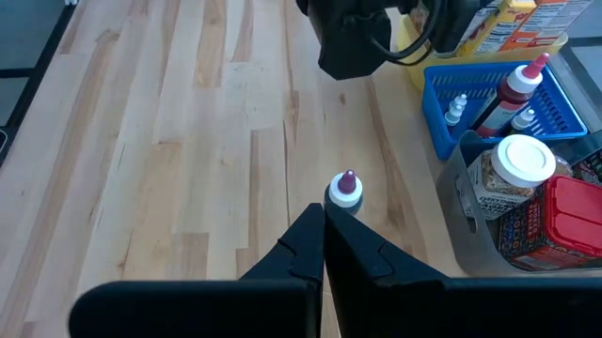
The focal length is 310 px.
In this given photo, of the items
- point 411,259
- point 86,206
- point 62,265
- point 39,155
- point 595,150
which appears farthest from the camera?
point 39,155

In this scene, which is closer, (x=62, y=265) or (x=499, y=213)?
(x=499, y=213)

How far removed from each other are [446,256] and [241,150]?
0.874 feet

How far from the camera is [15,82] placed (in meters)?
0.45

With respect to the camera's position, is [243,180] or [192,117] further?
[192,117]

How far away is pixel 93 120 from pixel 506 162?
19.25 inches

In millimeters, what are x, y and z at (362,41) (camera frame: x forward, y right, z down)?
(252, 53, -104)

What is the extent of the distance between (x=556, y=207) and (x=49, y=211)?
52.2 cm

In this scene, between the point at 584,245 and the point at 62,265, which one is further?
the point at 62,265

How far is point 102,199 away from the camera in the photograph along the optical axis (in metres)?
0.36

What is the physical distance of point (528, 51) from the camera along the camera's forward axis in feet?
1.23

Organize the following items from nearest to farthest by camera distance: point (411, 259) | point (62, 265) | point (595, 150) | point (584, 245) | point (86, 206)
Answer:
point (411, 259)
point (584, 245)
point (595, 150)
point (62, 265)
point (86, 206)

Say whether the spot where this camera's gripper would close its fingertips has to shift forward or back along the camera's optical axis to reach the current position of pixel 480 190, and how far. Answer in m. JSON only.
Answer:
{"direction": "forward", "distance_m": 0.170}

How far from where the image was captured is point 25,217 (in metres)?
0.35

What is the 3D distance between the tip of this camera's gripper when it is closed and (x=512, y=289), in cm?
7.5

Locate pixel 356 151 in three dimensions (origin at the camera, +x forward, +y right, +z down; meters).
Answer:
(0.386, 0.073, -0.020)

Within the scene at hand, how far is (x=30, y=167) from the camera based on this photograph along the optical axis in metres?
0.39

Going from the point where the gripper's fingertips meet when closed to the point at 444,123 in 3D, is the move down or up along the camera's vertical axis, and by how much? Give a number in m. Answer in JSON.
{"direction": "up", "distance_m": 0.068}

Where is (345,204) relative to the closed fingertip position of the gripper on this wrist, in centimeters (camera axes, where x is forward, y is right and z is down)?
(14.8, 2.9, 1.2)

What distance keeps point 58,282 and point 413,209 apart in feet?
1.28

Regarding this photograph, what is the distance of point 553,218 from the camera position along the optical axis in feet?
0.83

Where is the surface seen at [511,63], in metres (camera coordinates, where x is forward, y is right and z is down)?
(0.379, 0.266, -0.131)

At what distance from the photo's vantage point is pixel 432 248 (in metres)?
0.33

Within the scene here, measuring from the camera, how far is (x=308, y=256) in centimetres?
6.7

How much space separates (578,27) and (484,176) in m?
2.19

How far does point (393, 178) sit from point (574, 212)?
16.5cm

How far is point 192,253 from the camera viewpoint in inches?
12.98
